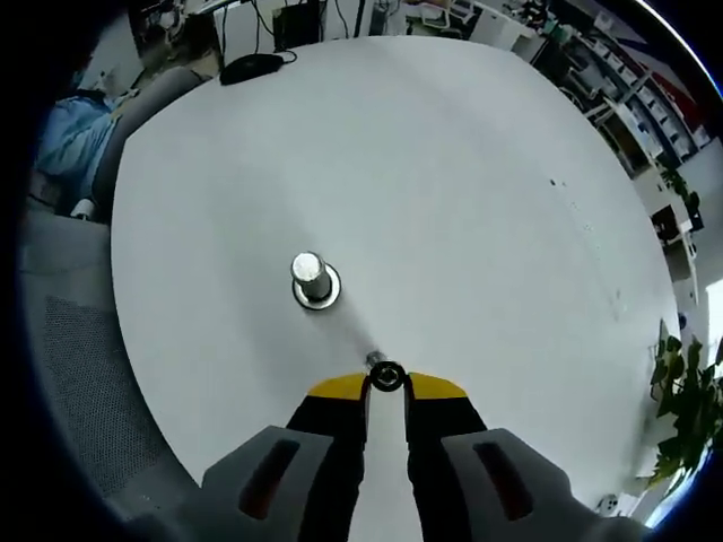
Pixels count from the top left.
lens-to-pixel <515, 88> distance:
0.37 metres
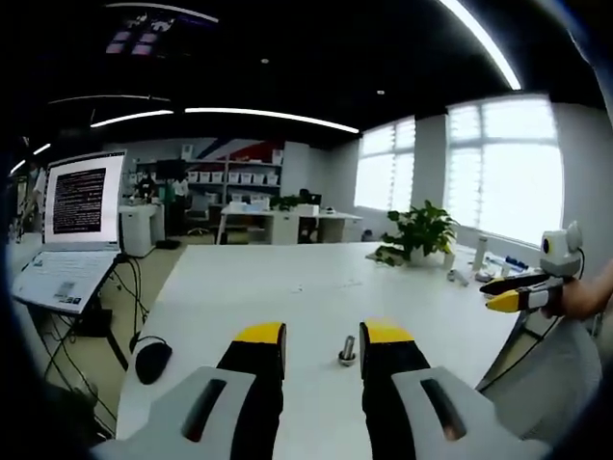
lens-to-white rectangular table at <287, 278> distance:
0.79 metres
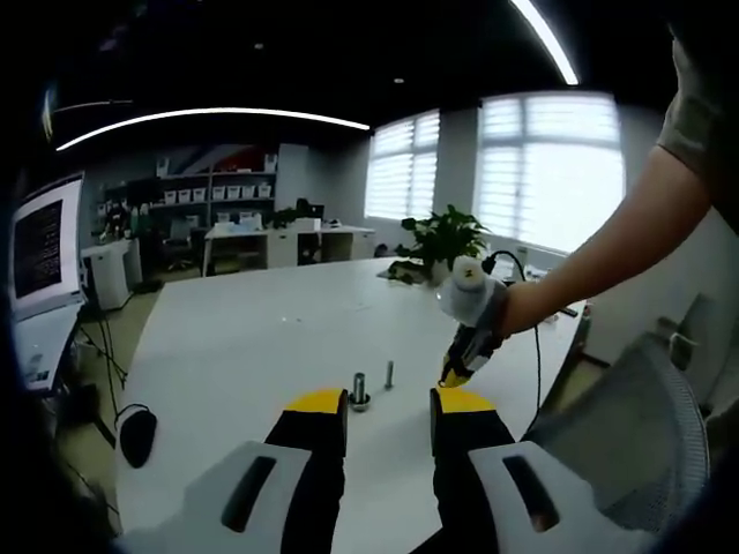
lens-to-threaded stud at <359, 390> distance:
0.35 metres
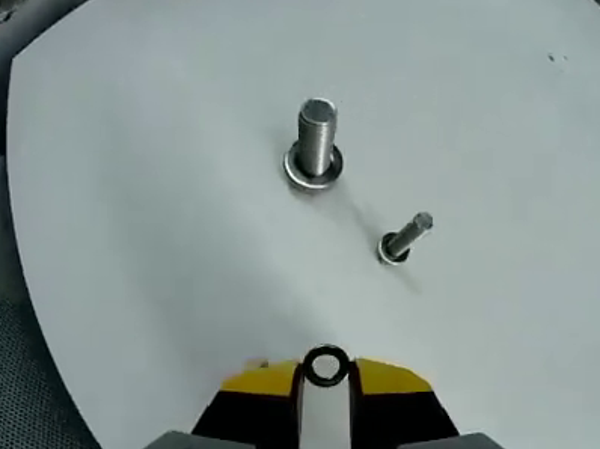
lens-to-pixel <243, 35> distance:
0.26 metres
